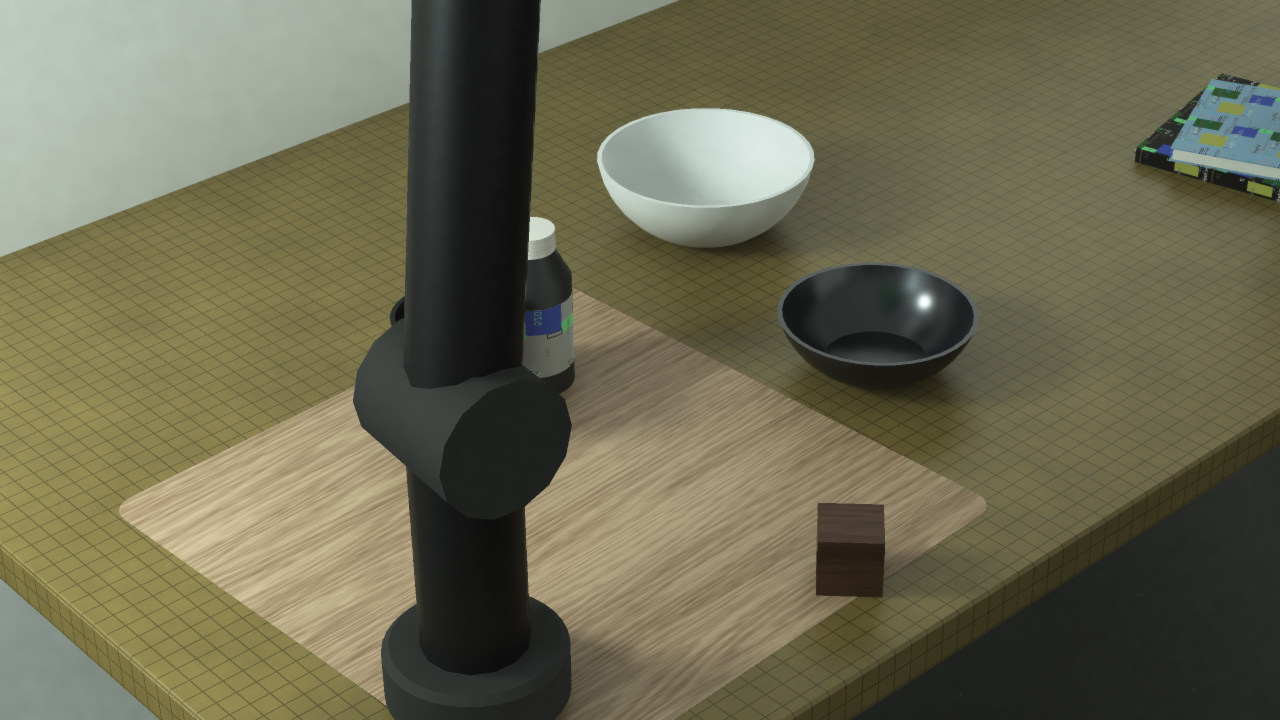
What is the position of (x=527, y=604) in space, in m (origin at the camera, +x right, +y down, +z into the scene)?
(-0.057, 0.123, 1.220)

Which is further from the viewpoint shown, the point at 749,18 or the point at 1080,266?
the point at 749,18

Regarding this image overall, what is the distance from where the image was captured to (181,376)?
59.85 inches

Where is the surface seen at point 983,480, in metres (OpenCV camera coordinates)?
(0.201, 0.070, 1.413)

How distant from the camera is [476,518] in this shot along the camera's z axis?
116.3 cm

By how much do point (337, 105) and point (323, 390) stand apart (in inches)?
14.40

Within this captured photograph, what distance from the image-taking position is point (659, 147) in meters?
1.710

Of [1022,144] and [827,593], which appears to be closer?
[827,593]

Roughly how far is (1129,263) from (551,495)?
46.3cm

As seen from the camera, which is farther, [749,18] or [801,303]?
[749,18]

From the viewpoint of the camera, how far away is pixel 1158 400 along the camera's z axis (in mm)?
1483

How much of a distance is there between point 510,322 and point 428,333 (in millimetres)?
38

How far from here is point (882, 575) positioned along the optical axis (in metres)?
1.311

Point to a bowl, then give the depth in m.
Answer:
(877, 323), 1.550 m

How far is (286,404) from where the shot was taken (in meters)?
1.491

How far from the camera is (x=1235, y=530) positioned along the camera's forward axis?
8.125 feet

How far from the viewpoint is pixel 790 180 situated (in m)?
1.677

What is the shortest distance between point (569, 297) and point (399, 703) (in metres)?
0.339
